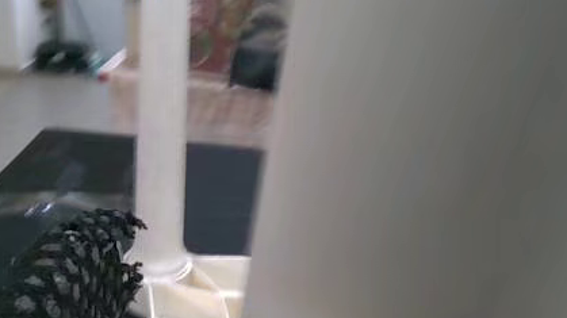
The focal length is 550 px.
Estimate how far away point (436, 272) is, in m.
0.055
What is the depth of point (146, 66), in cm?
31.9
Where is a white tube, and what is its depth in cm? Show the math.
Location: (160, 183)
Edges: (140, 74), (186, 75)
Span in the image = √((186 - 140)² + (75 - 74)²) = 46 px
Real span ≈ 2.7 cm
Distance from the camera = focal length × real span / span in the image = 550 × 2.7 / 46 = 32.3 cm
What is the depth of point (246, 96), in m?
1.034
